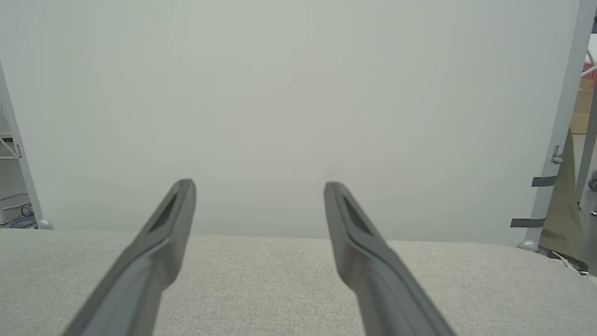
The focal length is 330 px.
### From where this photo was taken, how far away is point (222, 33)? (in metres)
0.621 m

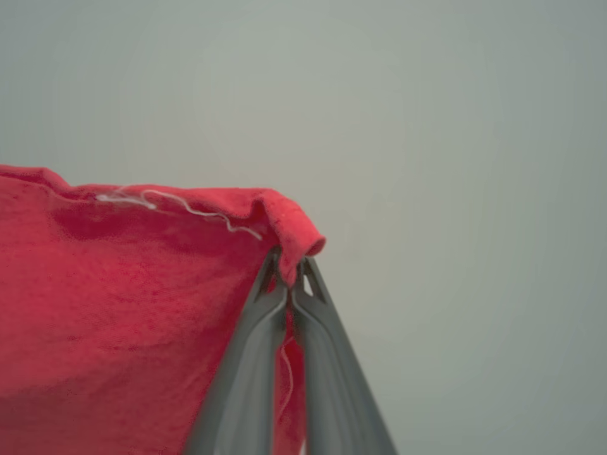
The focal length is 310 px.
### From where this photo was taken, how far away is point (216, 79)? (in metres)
0.418 m

